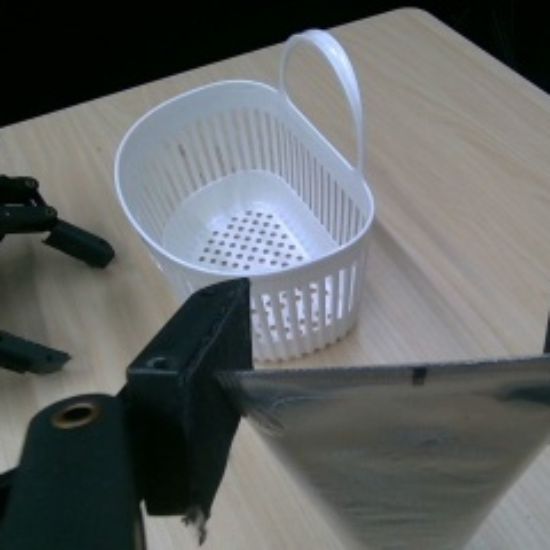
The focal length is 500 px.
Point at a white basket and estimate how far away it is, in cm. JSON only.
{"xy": [248, 200], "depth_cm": 38.4}
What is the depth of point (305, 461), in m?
0.080
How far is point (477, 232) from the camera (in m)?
0.384
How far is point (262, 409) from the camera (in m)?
0.071
